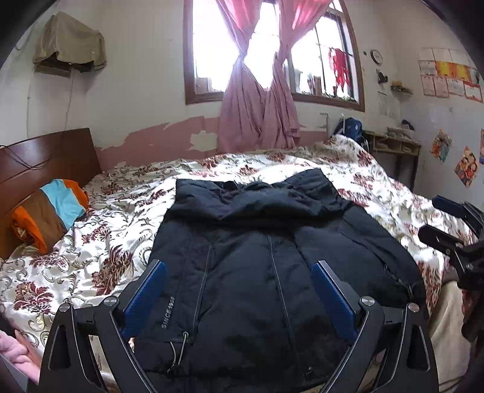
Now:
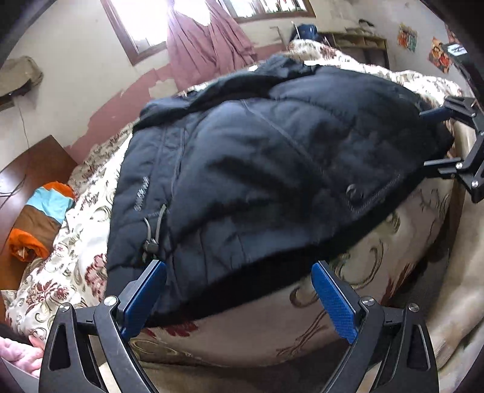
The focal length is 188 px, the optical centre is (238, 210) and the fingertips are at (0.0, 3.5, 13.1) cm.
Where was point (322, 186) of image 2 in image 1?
[292, 363]
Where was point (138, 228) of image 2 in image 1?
[166, 347]
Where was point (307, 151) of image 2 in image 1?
[294, 337]
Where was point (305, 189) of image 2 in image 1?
[280, 365]
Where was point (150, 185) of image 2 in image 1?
[175, 305]
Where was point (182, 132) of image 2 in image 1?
[210, 250]
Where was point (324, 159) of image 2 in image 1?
[302, 345]
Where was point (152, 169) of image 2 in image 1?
[178, 285]
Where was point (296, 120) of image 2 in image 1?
[299, 306]
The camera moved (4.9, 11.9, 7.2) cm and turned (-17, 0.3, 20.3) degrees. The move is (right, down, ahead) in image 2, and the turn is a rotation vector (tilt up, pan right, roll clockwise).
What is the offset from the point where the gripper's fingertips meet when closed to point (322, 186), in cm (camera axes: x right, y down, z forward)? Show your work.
In image 1: (292, 363)
Lens distortion: too large to triangulate
Estimated depth ≈ 14.3 cm
Right of the camera ≈ 6.9 cm
Down from the camera ≈ -2.0 cm
From the fingertips = (right, down, depth) - fingertips = (6.9, -2.0, 14.3) - (0.0, 3.5, 13.1) = (6.9, -5.5, 1.2) cm
Between the fingers? no
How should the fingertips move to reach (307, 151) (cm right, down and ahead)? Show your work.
In image 1: (294, 337)
Lens distortion: too large to triangulate
Estimated depth ≈ 15.7 cm
Right of the camera ≈ 6.3 cm
Down from the camera ≈ -5.4 cm
From the fingertips = (right, down, depth) - fingertips = (6.3, -5.4, 15.7) - (0.0, 3.5, 13.1) = (6.3, -8.9, 2.6) cm
Between the fingers? no
